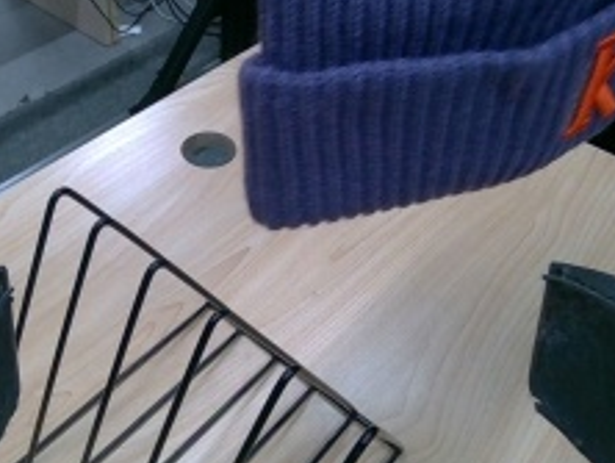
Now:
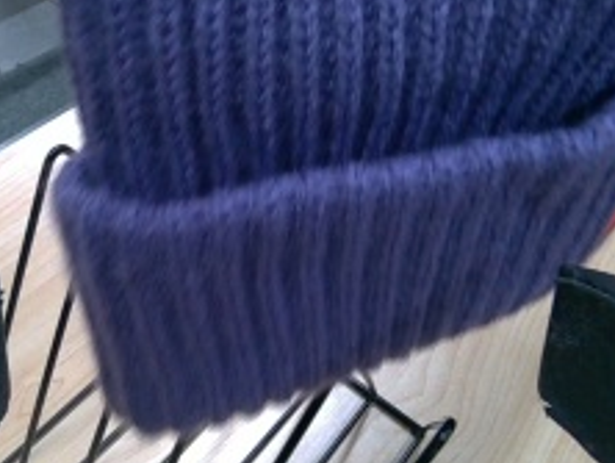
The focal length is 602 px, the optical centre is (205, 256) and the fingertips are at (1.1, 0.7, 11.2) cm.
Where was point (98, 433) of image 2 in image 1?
[87, 450]
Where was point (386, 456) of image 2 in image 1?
out of view
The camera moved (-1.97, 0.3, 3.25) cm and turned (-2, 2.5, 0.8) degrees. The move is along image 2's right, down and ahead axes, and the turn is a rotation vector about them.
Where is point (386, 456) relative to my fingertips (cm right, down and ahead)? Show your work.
Match in image 1: out of view, so can't triangulate
Estimated depth ≈ 32.6 cm
Right of the camera = (x − centre x) × depth ÷ focal length = (386 − 205) × 32.6 ÷ 602 = 9.8 cm
Down from the camera = (y − centre y) × depth ÷ focal length = (456 − 256) × 32.6 ÷ 602 = 10.8 cm
From the fingertips = (right, down, depth) − fingertips = (9.8, 10.8, 32.6) − (1.1, 0.7, 11.2) = (8.7, 10.1, 21.4) cm
Between the fingers? no
